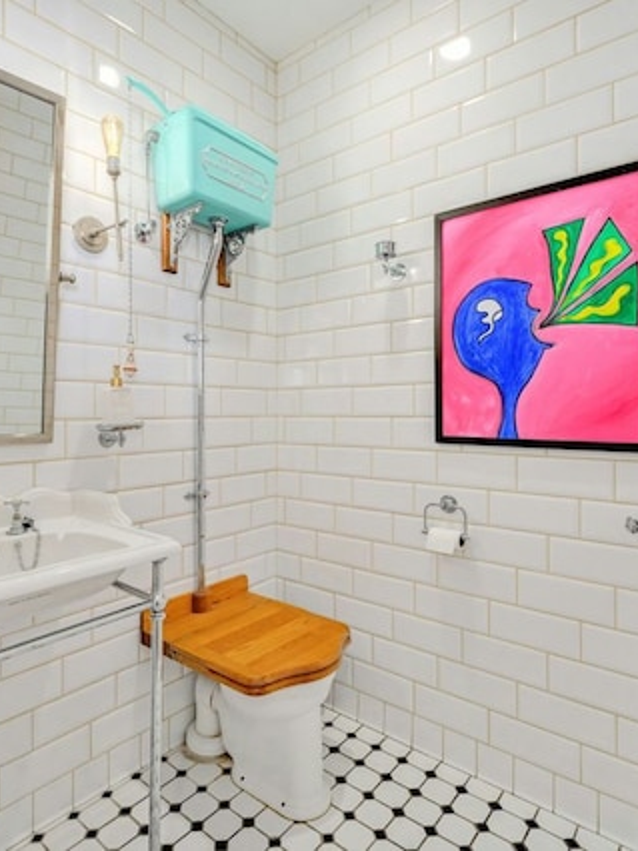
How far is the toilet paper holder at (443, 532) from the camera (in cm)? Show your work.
Edge pixels: (445, 494), (445, 553)
Real size ≈ 18.6 cm
Apparent size = 553 − 494 = 59 px
Focal length ≈ 530 px
Distance from the camera = focal length × real size ÷ apparent size = 530 × 18.6 ÷ 59 = 167.1 cm
